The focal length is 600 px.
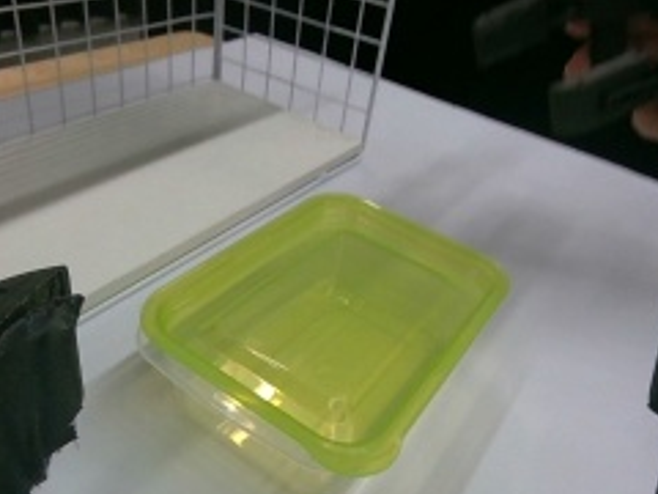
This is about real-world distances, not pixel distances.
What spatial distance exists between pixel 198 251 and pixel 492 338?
0.562 ft

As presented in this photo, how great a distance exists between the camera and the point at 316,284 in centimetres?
33.1

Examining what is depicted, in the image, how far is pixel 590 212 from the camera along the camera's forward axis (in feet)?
1.52

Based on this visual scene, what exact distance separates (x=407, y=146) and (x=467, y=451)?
303mm

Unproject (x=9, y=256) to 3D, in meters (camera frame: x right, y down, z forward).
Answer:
(-0.160, 0.005, 0.292)

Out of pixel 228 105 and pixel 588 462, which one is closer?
pixel 588 462

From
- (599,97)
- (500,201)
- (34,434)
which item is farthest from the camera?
(500,201)

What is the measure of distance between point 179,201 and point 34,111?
0.16 m

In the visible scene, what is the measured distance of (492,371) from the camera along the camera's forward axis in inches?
11.94

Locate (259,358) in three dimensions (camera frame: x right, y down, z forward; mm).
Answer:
(-34, 53, 283)

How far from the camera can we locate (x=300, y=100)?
55.1cm

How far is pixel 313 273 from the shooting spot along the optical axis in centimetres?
32.8

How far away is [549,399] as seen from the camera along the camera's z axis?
29.5 centimetres

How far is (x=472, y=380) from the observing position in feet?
0.97

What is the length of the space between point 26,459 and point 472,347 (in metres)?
0.27

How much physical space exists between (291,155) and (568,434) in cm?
25.8

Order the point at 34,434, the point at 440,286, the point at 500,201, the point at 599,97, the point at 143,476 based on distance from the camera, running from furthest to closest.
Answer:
the point at 500,201 > the point at 440,286 > the point at 599,97 > the point at 143,476 > the point at 34,434

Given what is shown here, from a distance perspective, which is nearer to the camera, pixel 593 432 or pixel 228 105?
pixel 593 432

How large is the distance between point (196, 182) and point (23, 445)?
0.32m

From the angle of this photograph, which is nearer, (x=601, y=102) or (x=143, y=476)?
(x=143, y=476)

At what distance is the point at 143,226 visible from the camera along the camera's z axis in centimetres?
33.2

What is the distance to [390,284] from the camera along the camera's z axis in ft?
1.04

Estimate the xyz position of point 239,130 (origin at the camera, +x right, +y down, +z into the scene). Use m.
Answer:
(-0.067, -0.087, 0.447)
